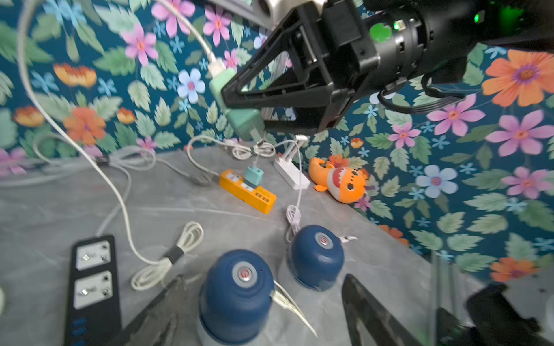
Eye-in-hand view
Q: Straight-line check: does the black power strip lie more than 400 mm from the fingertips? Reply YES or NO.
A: NO
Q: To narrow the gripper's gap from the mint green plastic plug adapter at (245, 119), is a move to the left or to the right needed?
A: left
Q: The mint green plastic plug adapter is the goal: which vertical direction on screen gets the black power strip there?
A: up
